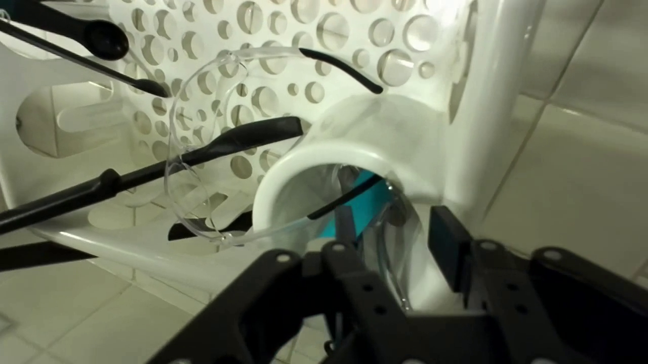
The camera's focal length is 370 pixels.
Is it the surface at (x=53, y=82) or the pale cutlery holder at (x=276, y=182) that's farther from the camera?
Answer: The surface at (x=53, y=82).
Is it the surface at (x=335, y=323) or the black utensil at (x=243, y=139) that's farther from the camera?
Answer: The black utensil at (x=243, y=139).
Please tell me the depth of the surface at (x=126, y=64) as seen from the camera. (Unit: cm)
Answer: About 33.4 cm.
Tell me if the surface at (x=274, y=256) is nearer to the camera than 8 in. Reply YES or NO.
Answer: YES.
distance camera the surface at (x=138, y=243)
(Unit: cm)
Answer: About 27.8 cm.
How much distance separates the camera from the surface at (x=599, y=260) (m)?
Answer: About 0.267 m.
